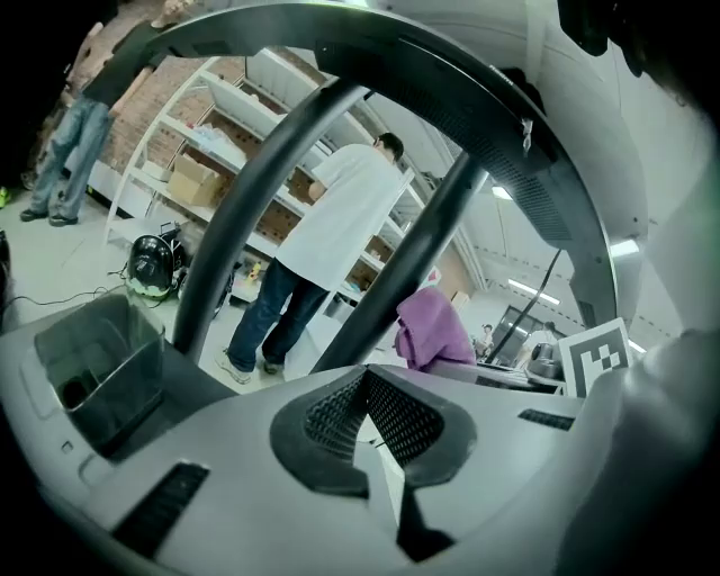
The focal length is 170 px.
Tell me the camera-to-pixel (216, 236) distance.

about 0.153 m

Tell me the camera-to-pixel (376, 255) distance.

about 1.948 m

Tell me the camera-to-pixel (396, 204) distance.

about 2.125 m

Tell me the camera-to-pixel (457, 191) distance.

about 0.175 m

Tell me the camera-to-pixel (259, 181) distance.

about 0.153 m

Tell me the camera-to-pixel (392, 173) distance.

about 0.754 m

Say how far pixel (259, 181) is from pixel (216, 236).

about 0.078 m

